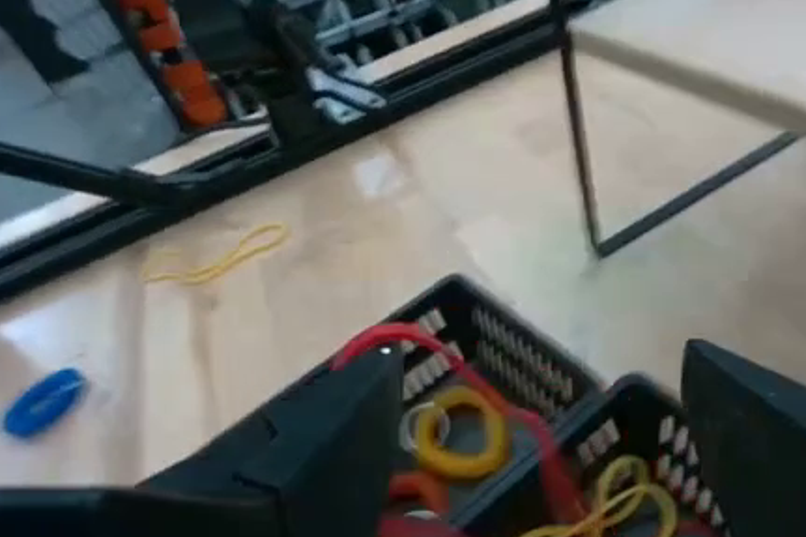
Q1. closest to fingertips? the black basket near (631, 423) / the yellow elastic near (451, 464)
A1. Closest is the black basket.

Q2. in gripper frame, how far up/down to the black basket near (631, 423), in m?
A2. In the gripper frame, the vertical correction needed to align with the black basket near (631, 423) is 0.093 meters down.

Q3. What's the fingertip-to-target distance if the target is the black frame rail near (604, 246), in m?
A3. 0.287 meters.

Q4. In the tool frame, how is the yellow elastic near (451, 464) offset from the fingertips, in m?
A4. In the end effector's own frame, reaching the yellow elastic near (451, 464) takes a move of 0.025 meters to the left, 0.134 meters down and 0.137 meters forward.

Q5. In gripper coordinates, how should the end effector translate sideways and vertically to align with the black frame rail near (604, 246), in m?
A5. Move 0.067 meters to the right and 0.071 meters down.

